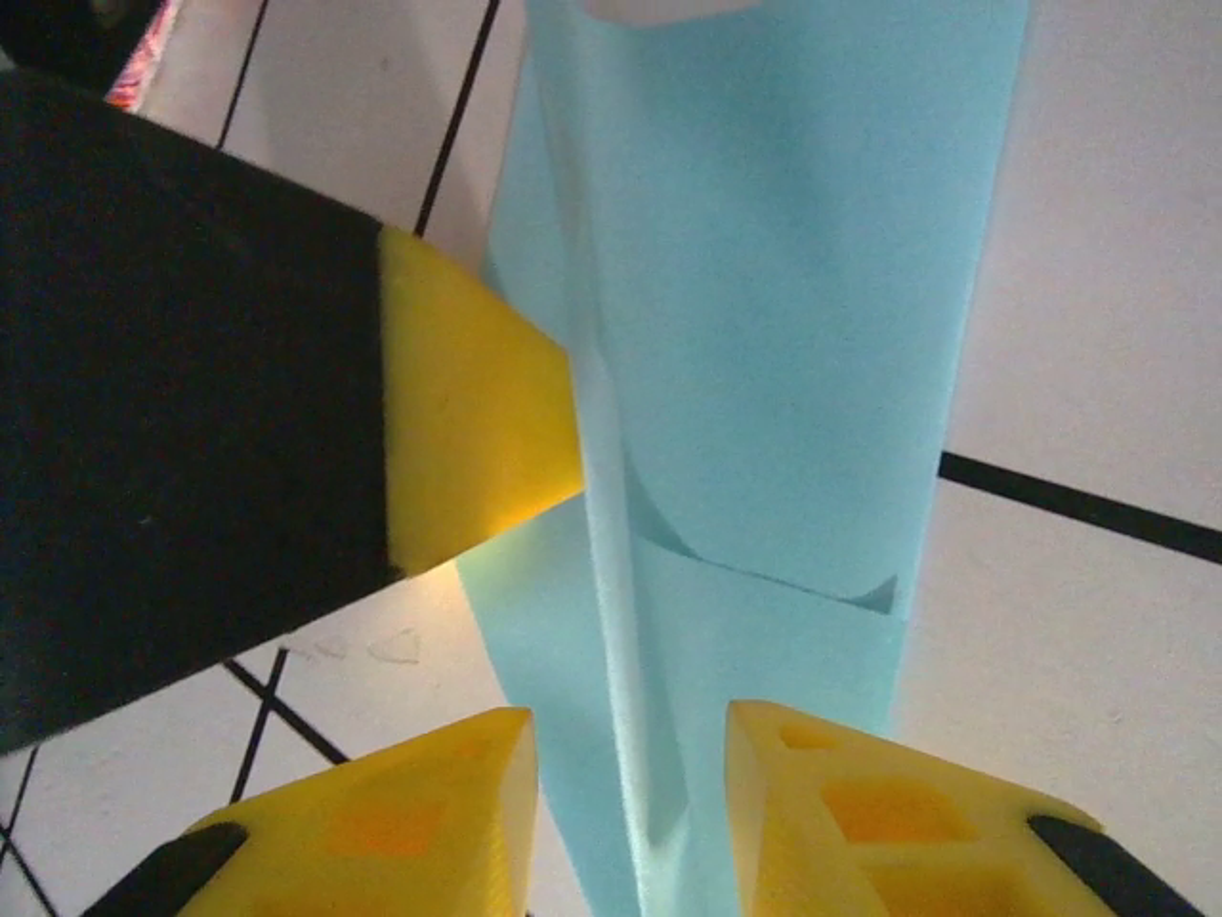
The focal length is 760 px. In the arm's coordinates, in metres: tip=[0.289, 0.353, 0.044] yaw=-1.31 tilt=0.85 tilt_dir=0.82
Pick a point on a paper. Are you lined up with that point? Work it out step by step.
Paper: pixel (783, 325)
Spot straight below the gripper: (732, 719)
Gap right in the picture ≈ 0.014 m
Gap up in the picture ≈ 0.063 m
Picture right, in the arm's axes = (cos(yaw), sin(yaw)) = (cos(-1.31), sin(-1.31)) = (0.258, -0.966)
Picture up, in the arm's axes = (-sin(yaw), cos(yaw)) = (0.966, 0.258)
Move = gap right * picture right + gap up * picture up = 0.014 * (0.258, -0.966) + 0.063 * (0.966, 0.258) = (0.064, 0.003) m
New position = tip + move = (0.289, 0.353) + (0.064, 0.003) = (0.353, 0.356) m
Length of the move = sqrt(0.064^2 + 0.003^2) = 0.064 m
Lined up (within 0.02 m)? 0.064 >= 0.02, so no
